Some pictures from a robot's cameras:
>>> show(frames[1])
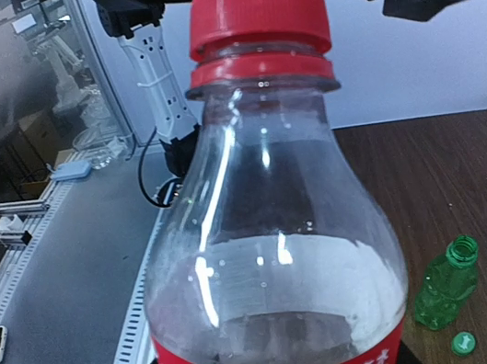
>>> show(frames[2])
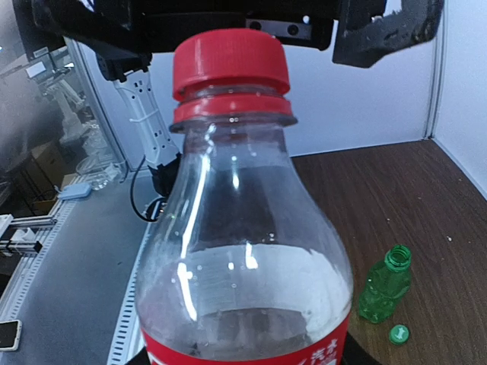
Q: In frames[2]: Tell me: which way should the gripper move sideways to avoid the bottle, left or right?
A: left
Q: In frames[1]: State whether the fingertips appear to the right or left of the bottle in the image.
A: left
